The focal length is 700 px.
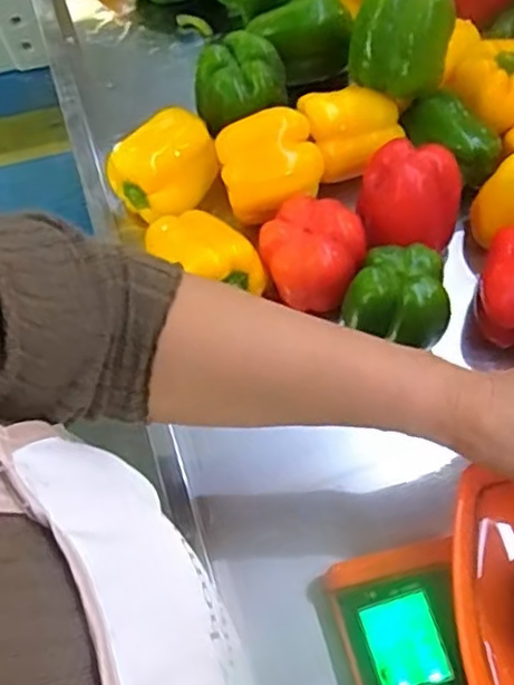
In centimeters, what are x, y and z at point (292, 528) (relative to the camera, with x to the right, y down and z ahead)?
(3.7, 19.3, 71.0)

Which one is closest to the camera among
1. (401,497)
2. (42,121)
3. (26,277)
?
(26,277)

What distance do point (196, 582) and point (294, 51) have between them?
1.811ft

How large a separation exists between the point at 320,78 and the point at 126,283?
0.442 m

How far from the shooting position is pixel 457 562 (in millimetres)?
405

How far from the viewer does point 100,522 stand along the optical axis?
0.737 feet

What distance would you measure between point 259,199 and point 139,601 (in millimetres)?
423

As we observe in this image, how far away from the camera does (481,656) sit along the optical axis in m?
0.387

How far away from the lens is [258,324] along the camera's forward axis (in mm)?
374

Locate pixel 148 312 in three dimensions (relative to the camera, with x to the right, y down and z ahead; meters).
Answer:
(-0.052, -0.014, 0.341)

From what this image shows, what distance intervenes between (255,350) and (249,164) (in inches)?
10.32

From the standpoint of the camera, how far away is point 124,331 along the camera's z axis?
34.2cm

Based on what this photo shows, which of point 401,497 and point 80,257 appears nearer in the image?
point 80,257

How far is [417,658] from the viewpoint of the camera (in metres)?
0.441

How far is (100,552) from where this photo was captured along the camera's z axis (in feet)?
0.702

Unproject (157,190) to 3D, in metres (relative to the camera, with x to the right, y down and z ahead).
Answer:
(-0.082, -0.125, 0.599)

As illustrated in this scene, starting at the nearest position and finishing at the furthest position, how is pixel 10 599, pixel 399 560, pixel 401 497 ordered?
pixel 10 599 < pixel 399 560 < pixel 401 497

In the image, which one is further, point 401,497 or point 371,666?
point 401,497

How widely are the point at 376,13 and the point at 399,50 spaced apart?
3.4 centimetres

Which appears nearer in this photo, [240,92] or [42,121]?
[240,92]

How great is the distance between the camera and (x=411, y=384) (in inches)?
14.69

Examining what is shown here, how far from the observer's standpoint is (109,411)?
36.6 centimetres

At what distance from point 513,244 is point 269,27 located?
1.001 ft
